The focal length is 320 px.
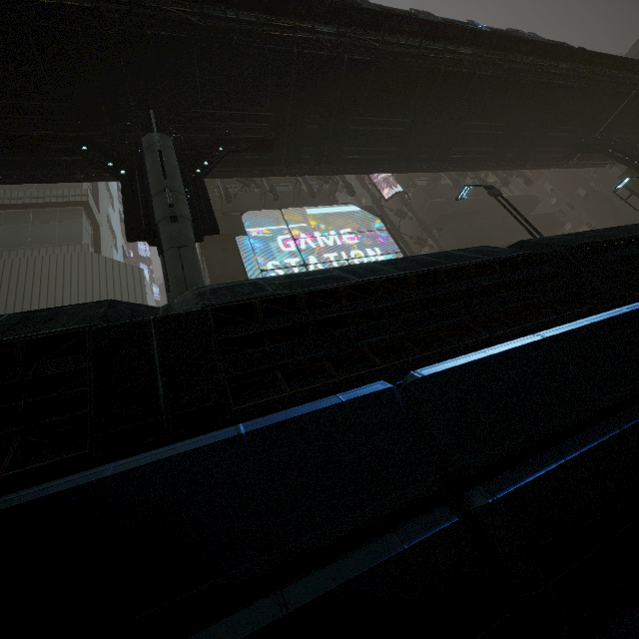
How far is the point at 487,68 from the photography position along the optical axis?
42.3ft

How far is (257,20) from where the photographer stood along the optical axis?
9.46 m

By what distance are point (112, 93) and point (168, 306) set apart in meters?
9.34

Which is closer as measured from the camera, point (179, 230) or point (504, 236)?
point (179, 230)

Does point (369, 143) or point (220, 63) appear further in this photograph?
point (369, 143)

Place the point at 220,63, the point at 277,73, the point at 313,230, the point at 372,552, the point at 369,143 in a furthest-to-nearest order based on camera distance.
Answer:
the point at 313,230
the point at 369,143
the point at 277,73
the point at 220,63
the point at 372,552

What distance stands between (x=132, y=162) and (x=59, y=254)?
16036 millimetres

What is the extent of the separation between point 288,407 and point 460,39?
1609 centimetres

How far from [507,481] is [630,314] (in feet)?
9.39

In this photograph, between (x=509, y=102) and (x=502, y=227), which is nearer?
(x=509, y=102)

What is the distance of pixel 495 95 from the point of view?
1409 cm

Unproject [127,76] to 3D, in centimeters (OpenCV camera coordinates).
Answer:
(-554, -701, 921)

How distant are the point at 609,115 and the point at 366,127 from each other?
15.4m

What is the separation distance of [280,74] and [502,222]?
69.8ft

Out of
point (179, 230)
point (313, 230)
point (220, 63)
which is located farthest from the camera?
point (313, 230)

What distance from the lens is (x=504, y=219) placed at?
995 inches

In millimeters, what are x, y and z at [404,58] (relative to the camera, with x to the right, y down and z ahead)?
(3094, -9461, 11578)

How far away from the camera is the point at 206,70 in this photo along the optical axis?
9.69 m

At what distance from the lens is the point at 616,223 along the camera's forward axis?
28.8 metres

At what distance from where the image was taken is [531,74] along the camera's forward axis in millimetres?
13852

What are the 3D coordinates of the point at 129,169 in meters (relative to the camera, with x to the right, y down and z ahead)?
(-5.40, -4.26, 9.06)

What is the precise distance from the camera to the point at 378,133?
1355cm

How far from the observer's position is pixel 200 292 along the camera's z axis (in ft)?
12.5
